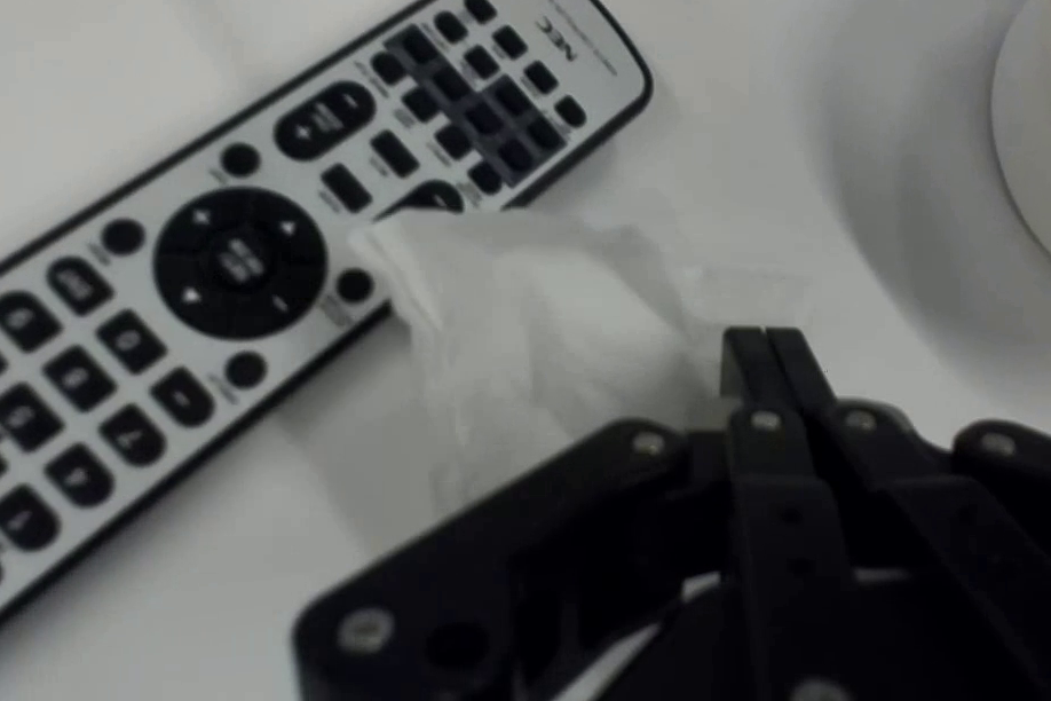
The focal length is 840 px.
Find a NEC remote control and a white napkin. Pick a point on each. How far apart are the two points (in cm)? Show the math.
NEC remote control: at (70, 381), depth: about 14.4 cm
White napkin: at (563, 321), depth: about 17.4 cm
Gap in the image plane: about 8.4 cm
Depth gap = 17.4 - 14.4 = 3.0 cm
Total distance = sqrt(gap in the image plane^2 + depth gap^2) = sqrt(8.4^2 + 3.0^2) = 8.9 cm
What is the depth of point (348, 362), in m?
0.182
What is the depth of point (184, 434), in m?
0.149
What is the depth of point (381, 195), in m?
0.172
